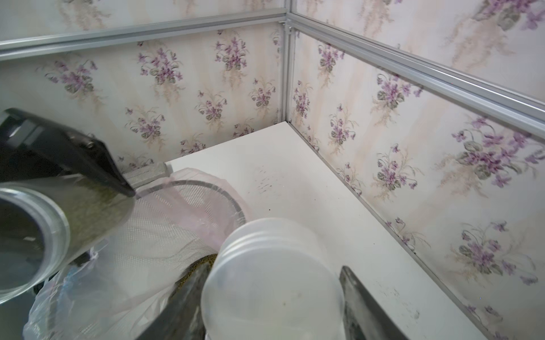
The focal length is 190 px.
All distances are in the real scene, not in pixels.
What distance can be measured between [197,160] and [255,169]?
228mm

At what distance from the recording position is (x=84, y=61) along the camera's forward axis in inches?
19.83

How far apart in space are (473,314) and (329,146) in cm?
55.4

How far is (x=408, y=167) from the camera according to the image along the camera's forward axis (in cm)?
49.7

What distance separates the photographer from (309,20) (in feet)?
1.93

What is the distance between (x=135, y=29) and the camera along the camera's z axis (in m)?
0.49

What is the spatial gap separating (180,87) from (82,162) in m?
0.56

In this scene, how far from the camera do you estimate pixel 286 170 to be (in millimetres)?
705

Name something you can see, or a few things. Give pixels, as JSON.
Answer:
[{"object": "white lid", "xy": [274, 294]}]

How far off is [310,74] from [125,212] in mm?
680

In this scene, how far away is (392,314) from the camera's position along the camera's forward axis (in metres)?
0.43

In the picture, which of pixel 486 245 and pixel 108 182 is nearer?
pixel 108 182

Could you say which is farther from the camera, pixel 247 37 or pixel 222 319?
pixel 247 37

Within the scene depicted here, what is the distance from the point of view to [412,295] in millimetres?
456

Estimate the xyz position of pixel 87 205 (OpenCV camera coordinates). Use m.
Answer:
(-0.154, 0.028, 0.157)

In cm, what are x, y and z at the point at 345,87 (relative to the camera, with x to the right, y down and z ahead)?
(21.7, -23.2, 58.5)

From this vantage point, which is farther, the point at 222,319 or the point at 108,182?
the point at 108,182

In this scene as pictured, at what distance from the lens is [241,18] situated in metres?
0.58
